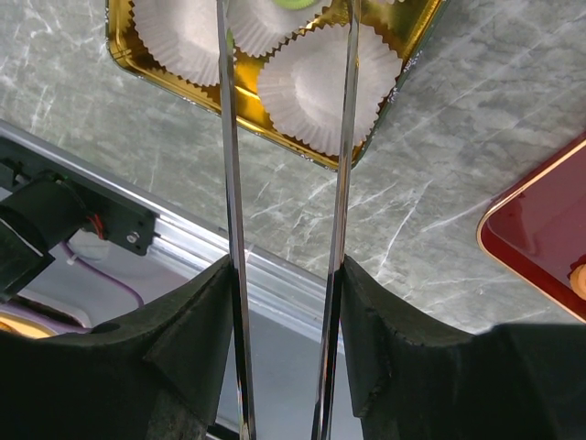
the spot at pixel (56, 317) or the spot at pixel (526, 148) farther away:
spot at pixel (56, 317)
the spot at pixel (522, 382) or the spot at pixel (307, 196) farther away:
spot at pixel (307, 196)
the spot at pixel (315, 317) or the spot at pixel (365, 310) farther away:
spot at pixel (315, 317)
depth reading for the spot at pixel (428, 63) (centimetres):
22
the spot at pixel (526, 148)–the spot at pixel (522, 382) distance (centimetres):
25
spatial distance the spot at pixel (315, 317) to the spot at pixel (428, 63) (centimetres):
28
